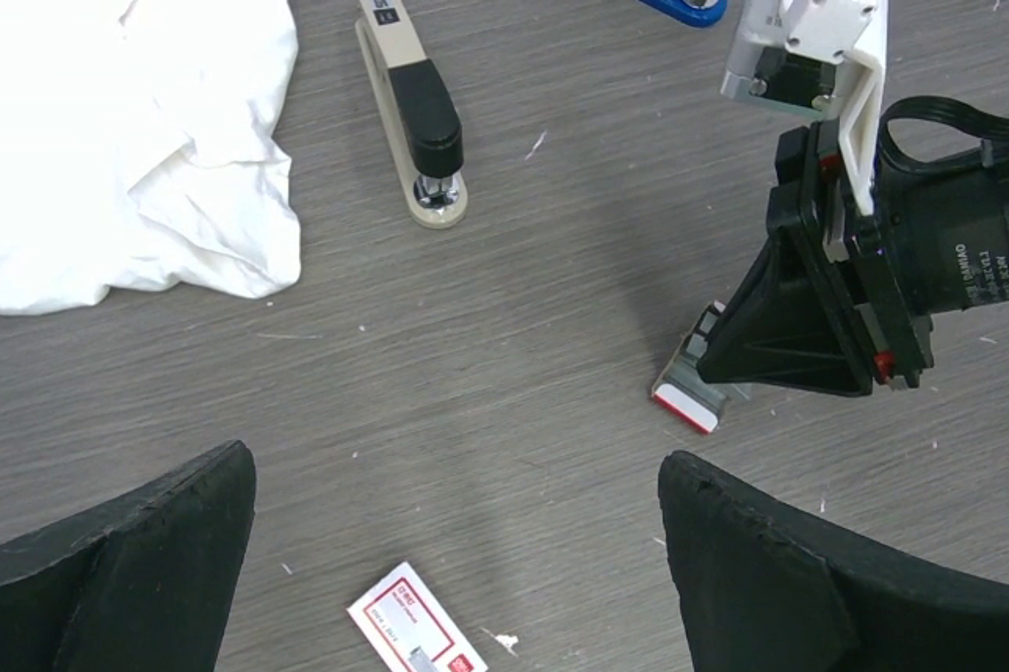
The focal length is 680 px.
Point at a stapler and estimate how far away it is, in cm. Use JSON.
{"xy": [420, 118], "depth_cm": 34.7}
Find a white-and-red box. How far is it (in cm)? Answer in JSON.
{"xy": [433, 661], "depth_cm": 33.7}
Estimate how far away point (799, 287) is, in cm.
26.7
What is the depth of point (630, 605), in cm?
35.8
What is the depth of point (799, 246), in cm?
24.3
